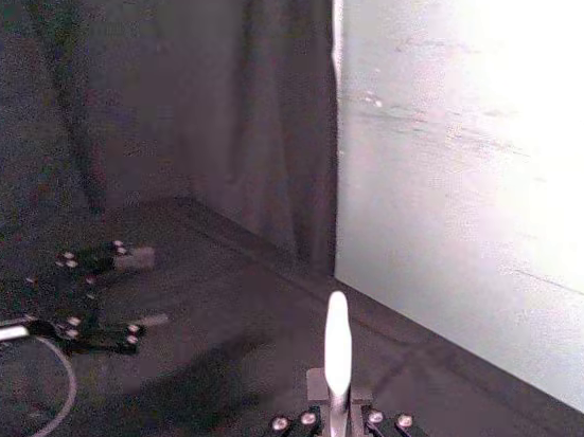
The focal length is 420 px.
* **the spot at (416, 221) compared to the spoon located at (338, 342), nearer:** the spoon located at (338, 342)
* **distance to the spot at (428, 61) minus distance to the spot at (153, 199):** -15.5 cm
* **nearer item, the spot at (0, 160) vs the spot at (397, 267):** the spot at (0, 160)
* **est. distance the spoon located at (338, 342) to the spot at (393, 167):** 69.5 cm
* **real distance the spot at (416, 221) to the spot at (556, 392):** 37.9 cm
